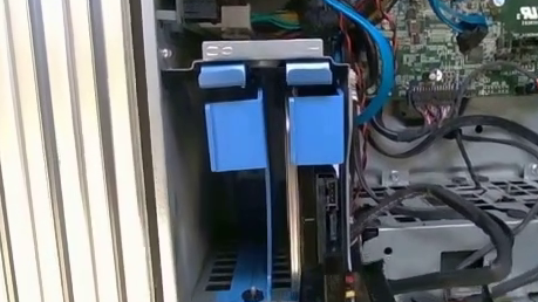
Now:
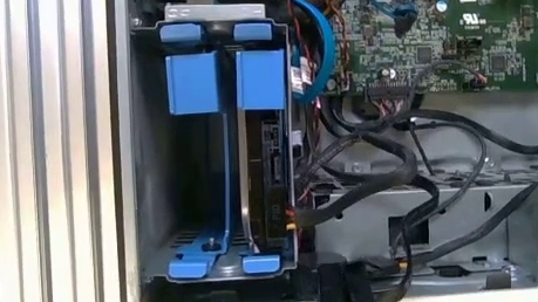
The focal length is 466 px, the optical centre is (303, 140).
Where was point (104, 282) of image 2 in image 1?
[128, 296]
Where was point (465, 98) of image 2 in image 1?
[516, 101]
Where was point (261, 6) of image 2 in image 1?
[319, 41]
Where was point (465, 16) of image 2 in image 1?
[523, 10]
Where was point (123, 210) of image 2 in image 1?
[161, 286]
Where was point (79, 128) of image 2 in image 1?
[93, 135]
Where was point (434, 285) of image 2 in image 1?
out of view
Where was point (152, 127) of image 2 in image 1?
[184, 167]
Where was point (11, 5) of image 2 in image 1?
out of view
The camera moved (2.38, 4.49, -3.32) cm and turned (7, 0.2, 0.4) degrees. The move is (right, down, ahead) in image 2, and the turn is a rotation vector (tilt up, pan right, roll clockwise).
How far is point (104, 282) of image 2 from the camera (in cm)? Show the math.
Match in image 1: (128, 296)
Lens distortion: small
Corrected for the turn = (128, 296) rotated by (-7, -0.2, -0.4) degrees = (119, 364)
Shift in y = 364 - 282 = 82 px
Pixels from centre = 364 - 140 = 224 px
Depth = (focal length * move down - pixels from centre * move ahead) / shift = (466 * 4.49 - 224 * (-3.32)) / 82 = (2092.34 - (-743.68)) / 82 = 2836.02 / 82 = 34.6 cm
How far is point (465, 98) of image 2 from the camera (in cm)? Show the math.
Match in image 1: (516, 101)
Lens distortion: small
Corrected for the turn = (516, 101) rotated by (-7, -0.2, -0.4) degrees = (513, 157)
Shift in y = 157 - 98 = 59 px
Pixels from centre = 157 - 140 = 17 px
Depth = (focal length * move down - pixels from centre * move ahead) / shift = (466 * 4.49 - 17 * (-3.32)) / 59 = (2092.34 - (-56.44)) / 59 = 2148.78 / 59 = 36.4 cm
